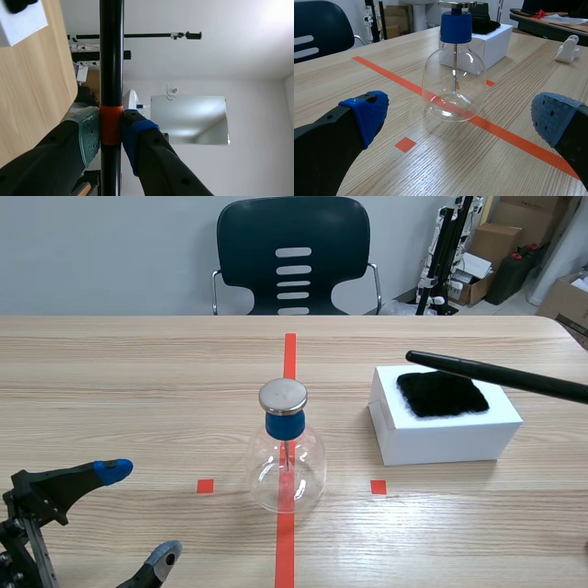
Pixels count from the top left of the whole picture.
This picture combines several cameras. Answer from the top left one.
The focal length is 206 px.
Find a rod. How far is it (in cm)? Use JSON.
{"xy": [112, 64], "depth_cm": 10.3}
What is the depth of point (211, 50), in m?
2.001
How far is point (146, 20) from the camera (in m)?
1.677
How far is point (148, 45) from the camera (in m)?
2.015
